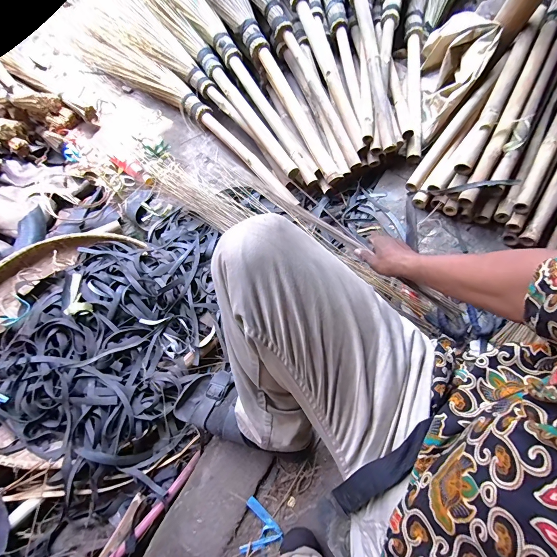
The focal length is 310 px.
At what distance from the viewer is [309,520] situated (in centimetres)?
58.1

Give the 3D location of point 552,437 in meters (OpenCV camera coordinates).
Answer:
(0.160, 0.093, 0.181)

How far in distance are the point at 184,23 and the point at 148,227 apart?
0.69 m

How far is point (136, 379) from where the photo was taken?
0.72 meters

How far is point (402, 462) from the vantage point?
338 millimetres

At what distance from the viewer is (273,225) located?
361mm

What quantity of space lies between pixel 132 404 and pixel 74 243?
17.89 inches

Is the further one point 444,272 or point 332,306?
point 444,272

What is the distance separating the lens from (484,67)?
80.9 cm

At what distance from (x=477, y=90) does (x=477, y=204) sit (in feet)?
1.15

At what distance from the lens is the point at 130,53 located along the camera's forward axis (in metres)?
1.10

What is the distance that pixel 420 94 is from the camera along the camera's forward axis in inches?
37.21

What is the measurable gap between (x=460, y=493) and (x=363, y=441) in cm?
15.8

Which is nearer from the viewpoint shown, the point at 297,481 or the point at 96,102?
the point at 297,481

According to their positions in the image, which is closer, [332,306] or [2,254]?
[332,306]

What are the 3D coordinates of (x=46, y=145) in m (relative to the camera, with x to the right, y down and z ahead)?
(-0.764, -0.438, 1.021)

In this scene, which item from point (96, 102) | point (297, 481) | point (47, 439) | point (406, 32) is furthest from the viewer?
point (96, 102)

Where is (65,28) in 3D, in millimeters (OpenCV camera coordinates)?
(-819, -962, 1191)

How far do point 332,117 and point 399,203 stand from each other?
0.31 metres

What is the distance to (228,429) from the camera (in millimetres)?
575

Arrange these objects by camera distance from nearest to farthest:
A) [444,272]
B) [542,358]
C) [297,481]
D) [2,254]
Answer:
[542,358] → [444,272] → [297,481] → [2,254]

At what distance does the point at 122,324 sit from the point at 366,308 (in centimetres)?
62.9

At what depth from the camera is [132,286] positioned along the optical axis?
77.6cm
